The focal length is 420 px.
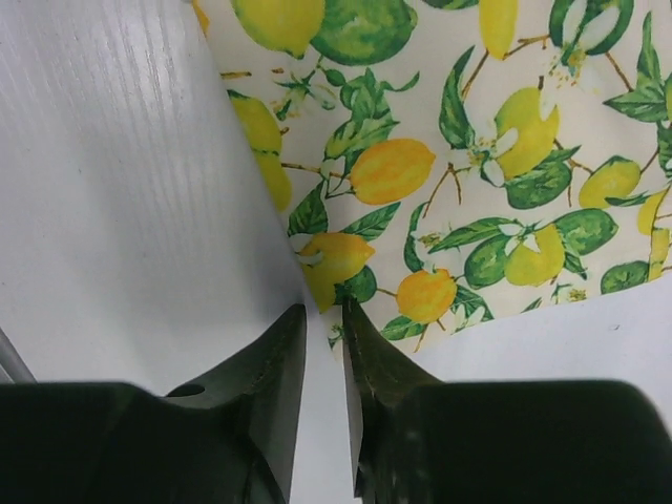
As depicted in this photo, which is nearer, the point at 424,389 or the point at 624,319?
the point at 424,389

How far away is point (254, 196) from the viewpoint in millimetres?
123

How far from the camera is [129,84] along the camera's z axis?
0.100 metres

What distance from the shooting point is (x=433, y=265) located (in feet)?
0.472

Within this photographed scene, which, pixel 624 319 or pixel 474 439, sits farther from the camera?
pixel 624 319

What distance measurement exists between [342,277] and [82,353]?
0.328 feet

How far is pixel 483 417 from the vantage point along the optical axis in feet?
0.105

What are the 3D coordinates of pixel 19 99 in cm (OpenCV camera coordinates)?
(-7.7, -3.8, 9.9)

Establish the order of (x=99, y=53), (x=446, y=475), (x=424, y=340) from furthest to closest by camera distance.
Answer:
1. (x=424, y=340)
2. (x=99, y=53)
3. (x=446, y=475)

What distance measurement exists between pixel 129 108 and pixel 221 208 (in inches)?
1.39

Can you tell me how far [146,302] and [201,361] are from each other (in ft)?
0.114

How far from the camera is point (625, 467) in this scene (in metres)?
0.030

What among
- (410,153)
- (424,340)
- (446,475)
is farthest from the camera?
(424,340)

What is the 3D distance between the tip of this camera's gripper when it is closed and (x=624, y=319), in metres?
0.137

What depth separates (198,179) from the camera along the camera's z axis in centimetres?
11.7

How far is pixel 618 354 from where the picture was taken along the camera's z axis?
199 mm

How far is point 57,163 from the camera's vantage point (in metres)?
0.109

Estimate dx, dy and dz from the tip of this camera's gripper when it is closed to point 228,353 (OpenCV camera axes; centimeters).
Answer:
(-3.7, 1.9, 1.2)

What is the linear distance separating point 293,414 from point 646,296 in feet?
0.528

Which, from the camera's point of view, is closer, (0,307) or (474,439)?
(474,439)

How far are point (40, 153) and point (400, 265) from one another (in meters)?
0.108

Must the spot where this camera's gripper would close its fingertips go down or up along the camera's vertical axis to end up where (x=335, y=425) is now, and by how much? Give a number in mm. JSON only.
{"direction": "down", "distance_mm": 63}

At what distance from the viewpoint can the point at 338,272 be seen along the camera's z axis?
5.37 inches

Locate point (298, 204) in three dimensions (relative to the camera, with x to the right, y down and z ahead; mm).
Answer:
(-12, -15, 124)

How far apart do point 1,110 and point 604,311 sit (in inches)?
8.63

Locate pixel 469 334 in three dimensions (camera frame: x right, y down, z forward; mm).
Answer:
(54, 33, 171)

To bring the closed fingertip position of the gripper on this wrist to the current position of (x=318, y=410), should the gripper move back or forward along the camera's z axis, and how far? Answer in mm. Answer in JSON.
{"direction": "forward", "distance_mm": 42}
